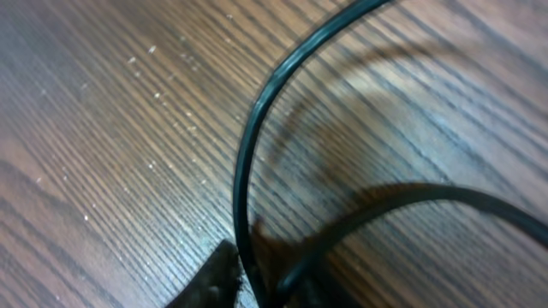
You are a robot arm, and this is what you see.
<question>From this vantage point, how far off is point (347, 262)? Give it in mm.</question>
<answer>That's 96 mm.</answer>
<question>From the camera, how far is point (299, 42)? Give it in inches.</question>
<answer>Its depth is about 4.0 in.</answer>
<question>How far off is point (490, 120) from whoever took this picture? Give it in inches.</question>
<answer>The camera is 3.4 in from point (490, 120).</answer>
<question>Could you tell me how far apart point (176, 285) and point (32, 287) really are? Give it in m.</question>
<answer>I'd say 0.079 m.</answer>
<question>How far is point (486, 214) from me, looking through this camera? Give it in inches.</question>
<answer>It's about 3.4 in away.</answer>
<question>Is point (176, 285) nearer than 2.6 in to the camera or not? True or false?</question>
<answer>False.</answer>
